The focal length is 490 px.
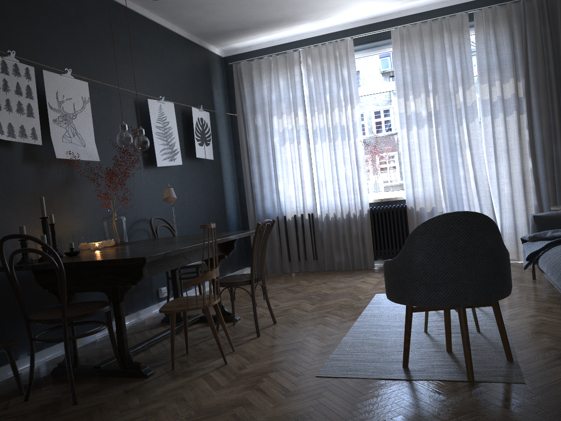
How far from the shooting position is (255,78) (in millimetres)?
6275

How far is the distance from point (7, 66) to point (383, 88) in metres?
4.24

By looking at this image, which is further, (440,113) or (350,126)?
(350,126)

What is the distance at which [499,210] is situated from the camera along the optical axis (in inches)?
210

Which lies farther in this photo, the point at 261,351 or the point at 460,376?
the point at 261,351

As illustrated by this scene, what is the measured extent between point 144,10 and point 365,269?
3.77 m

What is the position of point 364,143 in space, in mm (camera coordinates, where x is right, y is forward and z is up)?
(1074, 6204, 949)

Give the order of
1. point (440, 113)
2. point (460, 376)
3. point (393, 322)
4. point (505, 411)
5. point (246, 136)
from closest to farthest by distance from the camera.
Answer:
point (505, 411) < point (460, 376) < point (393, 322) < point (440, 113) < point (246, 136)

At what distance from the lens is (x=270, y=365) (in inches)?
111

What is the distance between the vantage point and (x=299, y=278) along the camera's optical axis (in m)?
5.75

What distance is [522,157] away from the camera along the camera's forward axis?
205 inches

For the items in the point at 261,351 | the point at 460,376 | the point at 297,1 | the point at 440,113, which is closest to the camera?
the point at 460,376

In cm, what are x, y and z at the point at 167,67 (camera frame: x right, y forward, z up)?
(-122, 526, 164)

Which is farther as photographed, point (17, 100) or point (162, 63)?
point (162, 63)

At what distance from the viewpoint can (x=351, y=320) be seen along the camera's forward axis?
3625mm

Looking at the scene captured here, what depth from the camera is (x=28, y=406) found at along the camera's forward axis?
2.58m

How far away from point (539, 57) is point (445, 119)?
1.10 m

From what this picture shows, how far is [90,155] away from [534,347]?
337cm

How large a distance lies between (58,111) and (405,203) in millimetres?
3927

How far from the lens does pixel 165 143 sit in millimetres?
4913

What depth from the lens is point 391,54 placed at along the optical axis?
237 inches

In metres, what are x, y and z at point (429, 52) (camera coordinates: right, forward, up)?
(1.68, 5.49, 1.88)

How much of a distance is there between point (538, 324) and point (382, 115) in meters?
3.65
